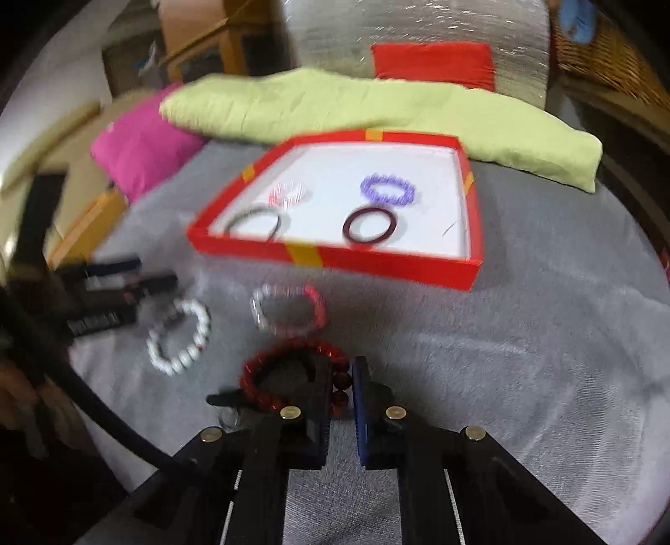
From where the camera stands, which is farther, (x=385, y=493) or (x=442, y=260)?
(x=442, y=260)

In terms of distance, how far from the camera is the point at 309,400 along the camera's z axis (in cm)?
8.5

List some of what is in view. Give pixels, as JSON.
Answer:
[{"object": "red bead bracelet", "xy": [268, 369]}]

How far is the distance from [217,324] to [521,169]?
1.445 feet

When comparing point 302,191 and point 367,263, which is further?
point 302,191

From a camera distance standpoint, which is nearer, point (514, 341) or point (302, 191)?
point (514, 341)

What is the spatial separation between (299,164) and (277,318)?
25.5cm

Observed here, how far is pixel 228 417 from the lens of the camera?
0.445 ft

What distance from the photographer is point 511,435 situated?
0.105m

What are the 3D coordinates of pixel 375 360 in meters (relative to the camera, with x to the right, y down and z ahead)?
(0.021, 0.039, 0.148)

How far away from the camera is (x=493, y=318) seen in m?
0.154

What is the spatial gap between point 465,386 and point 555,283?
0.135 m

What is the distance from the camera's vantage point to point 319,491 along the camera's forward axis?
10.7 centimetres

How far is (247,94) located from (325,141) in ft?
0.692

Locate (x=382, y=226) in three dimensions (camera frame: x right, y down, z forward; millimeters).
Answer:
(37, -60, 216)

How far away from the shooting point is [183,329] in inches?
7.18

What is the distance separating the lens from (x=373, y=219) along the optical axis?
223 mm

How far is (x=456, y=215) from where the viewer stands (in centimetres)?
21.9
